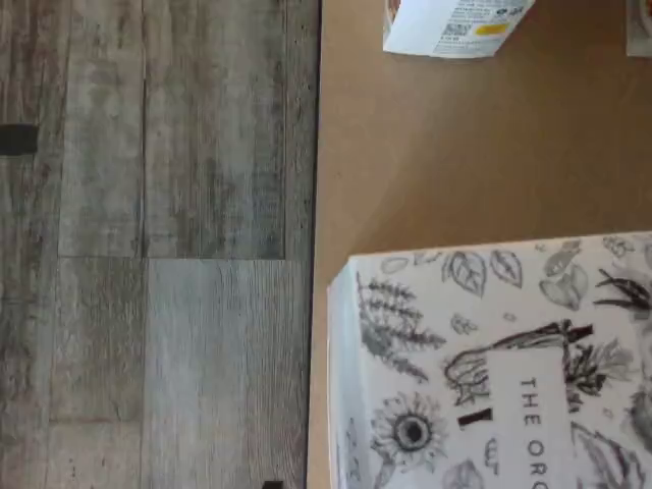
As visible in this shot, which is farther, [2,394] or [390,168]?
[2,394]

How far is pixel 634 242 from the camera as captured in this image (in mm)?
126

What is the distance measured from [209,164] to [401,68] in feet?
0.45

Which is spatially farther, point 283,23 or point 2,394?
point 283,23

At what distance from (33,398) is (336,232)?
8.19 inches

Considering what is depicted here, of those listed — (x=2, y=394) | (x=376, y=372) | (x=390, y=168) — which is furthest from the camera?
(x=2, y=394)

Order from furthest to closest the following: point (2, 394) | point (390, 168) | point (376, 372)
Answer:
point (2, 394) > point (390, 168) > point (376, 372)

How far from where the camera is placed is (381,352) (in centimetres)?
12.2

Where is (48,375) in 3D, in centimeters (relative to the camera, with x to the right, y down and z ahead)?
(-16.8, 7.0, 36.3)

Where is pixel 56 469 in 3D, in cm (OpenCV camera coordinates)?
(-16.1, 12.3, 35.8)

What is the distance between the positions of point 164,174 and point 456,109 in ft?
0.59

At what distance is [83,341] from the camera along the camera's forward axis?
14.40 inches

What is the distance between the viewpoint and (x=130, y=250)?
1.222 feet

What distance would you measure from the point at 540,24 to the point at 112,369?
306mm

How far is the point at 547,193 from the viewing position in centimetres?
31.2

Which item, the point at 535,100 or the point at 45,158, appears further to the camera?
the point at 45,158

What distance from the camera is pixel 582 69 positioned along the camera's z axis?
1.047 ft

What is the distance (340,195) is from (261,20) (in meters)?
0.15

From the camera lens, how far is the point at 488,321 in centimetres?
12.1

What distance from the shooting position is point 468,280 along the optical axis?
4.84 inches

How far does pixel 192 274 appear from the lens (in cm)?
37.3

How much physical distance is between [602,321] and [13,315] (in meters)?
0.34

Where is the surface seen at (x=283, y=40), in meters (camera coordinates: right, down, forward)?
(-0.032, -0.136, 0.391)
